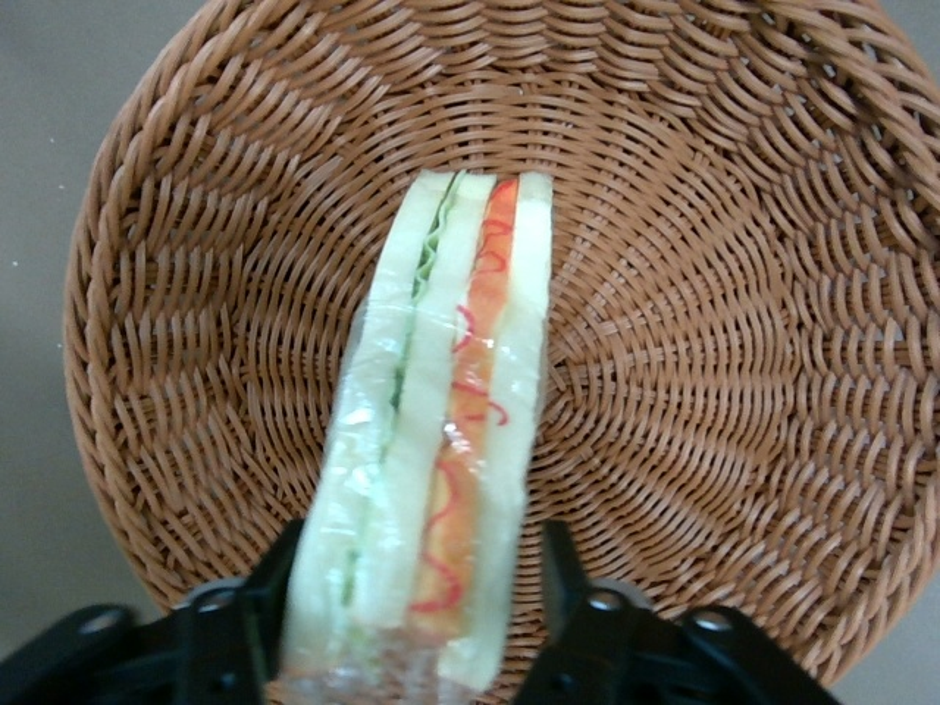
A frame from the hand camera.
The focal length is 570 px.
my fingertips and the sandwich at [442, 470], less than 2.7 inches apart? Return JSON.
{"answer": true}
